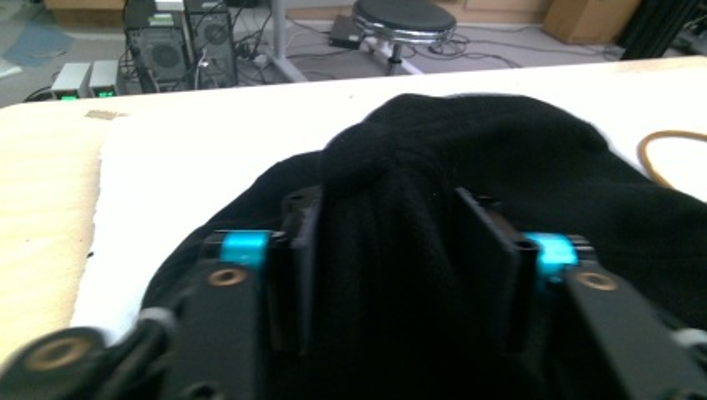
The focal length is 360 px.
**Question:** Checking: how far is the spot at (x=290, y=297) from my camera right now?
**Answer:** roughly 7.7 cm

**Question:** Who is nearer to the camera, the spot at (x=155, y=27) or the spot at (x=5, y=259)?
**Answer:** the spot at (x=5, y=259)

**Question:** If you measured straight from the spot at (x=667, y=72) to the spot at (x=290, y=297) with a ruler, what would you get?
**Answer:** roughly 63.8 cm

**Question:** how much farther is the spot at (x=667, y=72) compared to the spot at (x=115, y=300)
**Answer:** roughly 32.5 cm

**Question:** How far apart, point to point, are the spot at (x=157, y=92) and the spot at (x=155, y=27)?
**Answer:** roughly 20.1 cm

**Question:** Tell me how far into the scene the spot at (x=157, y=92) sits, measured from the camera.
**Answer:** roughly 120.0 cm

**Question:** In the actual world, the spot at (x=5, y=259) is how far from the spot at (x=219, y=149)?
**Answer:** roughly 13.1 cm

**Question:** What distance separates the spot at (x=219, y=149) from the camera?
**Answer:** roughly 26.1 cm

